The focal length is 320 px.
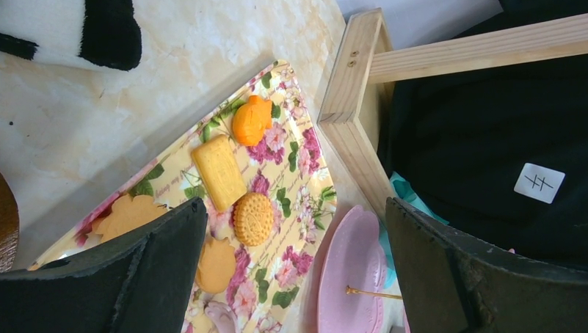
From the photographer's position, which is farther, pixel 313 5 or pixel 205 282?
pixel 313 5

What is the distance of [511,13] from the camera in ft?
1.367

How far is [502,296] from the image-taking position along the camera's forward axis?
65mm

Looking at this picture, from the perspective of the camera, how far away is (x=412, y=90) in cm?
61.5

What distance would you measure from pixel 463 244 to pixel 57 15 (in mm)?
195

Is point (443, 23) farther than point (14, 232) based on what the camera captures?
Yes

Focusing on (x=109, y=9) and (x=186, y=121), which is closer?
(x=109, y=9)

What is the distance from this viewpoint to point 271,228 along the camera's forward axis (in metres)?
0.302

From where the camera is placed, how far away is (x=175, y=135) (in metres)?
0.232

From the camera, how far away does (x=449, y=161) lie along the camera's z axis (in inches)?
22.01

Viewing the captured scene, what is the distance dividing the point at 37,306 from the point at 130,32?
0.579ft

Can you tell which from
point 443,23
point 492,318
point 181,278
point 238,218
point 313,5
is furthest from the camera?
point 443,23

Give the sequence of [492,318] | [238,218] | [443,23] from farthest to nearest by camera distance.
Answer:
[443,23], [238,218], [492,318]

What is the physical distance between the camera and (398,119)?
2.055 ft

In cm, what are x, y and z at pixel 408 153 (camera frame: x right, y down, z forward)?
(22.7, -2.5, 62.7)

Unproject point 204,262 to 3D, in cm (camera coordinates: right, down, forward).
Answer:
(-6.4, 6.9, 22.8)

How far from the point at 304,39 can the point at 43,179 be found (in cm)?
32.2

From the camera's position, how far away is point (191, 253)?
0.129 m

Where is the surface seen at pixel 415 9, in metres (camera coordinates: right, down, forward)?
(0.197, -0.255, 0.510)

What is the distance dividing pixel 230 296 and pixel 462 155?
460 millimetres

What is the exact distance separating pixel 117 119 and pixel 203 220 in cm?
10.1

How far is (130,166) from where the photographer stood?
0.665 ft

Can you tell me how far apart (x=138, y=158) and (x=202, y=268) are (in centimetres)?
8.9
